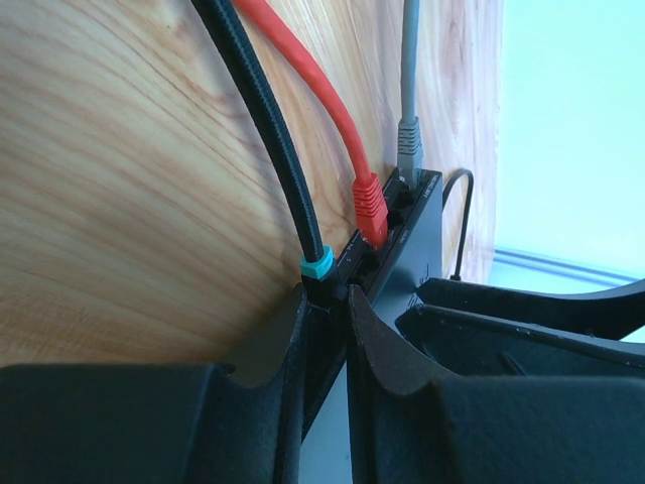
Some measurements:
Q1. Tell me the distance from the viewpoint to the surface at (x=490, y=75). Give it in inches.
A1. The surface at (x=490, y=75) has a depth from the camera of 15.3 in.

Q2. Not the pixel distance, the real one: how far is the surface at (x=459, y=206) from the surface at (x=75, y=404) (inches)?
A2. The surface at (x=459, y=206) and the surface at (x=75, y=404) sit about 15.5 in from each other.

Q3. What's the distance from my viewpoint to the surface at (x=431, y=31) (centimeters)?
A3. From where the picture was taken, the surface at (x=431, y=31) is about 21.7 cm away.

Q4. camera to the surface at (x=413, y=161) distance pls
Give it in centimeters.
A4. The surface at (x=413, y=161) has a depth from the camera of 18.9 cm.

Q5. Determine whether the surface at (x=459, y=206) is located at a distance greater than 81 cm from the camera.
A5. Nope

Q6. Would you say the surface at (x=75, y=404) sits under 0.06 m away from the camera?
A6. Yep

